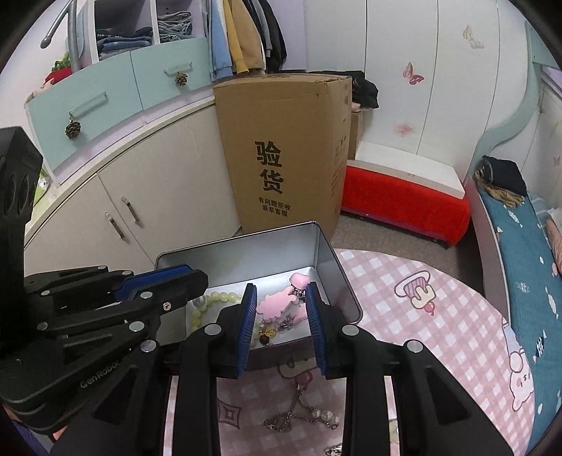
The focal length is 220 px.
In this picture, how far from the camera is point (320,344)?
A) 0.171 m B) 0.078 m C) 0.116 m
B)

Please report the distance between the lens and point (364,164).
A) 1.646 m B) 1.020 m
B)

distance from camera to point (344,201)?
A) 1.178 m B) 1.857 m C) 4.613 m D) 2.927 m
A)

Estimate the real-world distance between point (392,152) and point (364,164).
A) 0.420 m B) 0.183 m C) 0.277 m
C)

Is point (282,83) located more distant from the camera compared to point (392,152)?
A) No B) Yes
A)

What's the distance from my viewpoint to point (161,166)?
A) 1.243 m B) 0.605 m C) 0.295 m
B)

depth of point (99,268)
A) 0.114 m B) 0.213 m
A)

